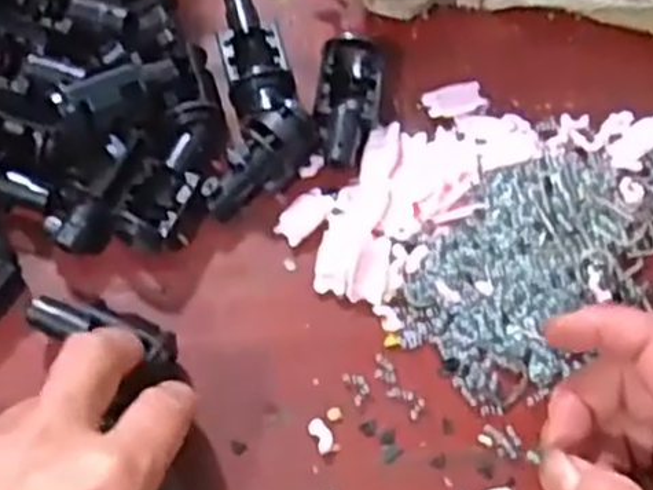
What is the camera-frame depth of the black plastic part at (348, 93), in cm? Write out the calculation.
Edge pixels: (358, 35), (337, 168)
Actual size parallel to the image plane ≈ 5.4 cm
Size in pixels = √((358 - 337)² + (168 - 35)²) = 135 px
Focal length ≈ 900 px
Distance = focal length · actual size / size in pixels = 900 · 5.4 / 135 = 36.0 cm
